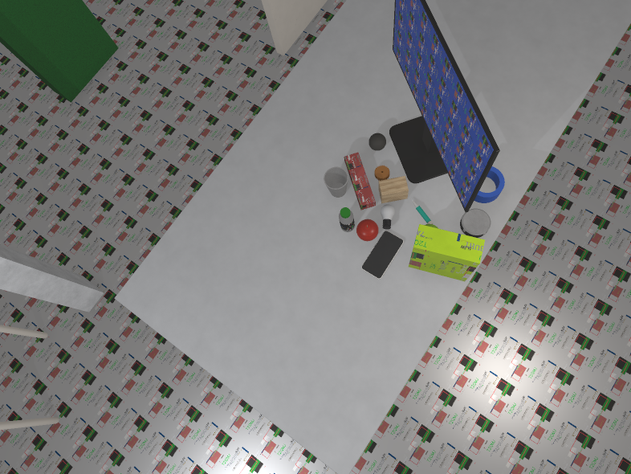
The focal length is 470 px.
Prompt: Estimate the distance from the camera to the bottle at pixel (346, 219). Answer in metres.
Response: 1.40 m

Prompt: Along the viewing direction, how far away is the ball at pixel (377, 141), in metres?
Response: 1.52 m

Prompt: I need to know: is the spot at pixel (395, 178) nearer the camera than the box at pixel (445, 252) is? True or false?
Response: false

